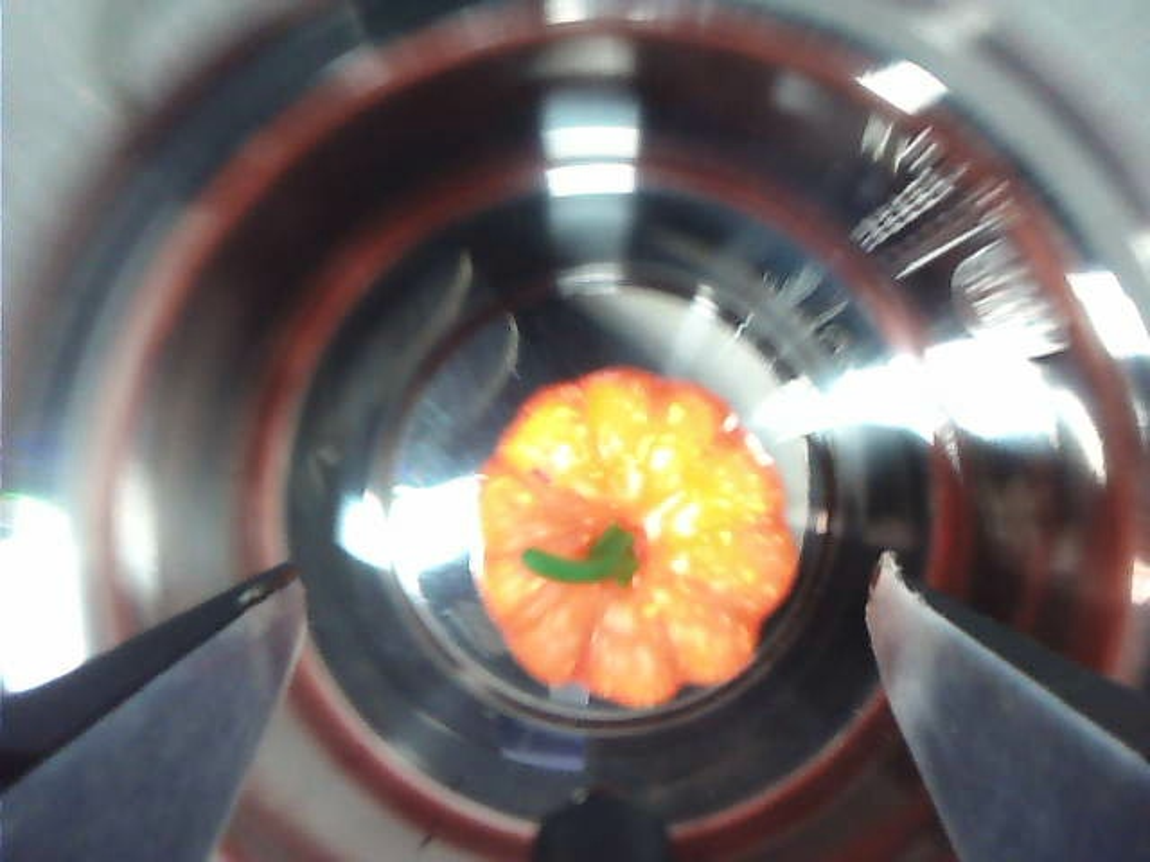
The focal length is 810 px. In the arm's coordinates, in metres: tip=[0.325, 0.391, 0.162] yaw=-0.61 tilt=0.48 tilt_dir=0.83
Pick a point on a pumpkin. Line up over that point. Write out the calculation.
Pumpkin: pixel (640, 534)
Where the gripper would land: (575, 569)
Offset right in the image ≈ 0.014 m
Offset up in the image ≈ 0.008 m
Image right, in the arm's axes = (cos(yaw), sin(yaw)) = (cos(-0.61), sin(-0.61)) = (0.820, -0.573)
Image up, in the arm's axes = (-sin(yaw), cos(yaw)) = (0.573, 0.820)
Move = offset right · image right + offset up · image up = 0.014 · (0.820, -0.573) + 0.008 · (0.573, 0.820) = (0.016, -0.001) m
Goal = tip + move = (0.325, 0.391) + (0.016, -0.001) = (0.341, 0.390) m
Length of the move = √(0.016² + (-0.001)²) = 0.016 m
Lined up before moving (within 0.02 m)? 0.016 < 0.02, so yes
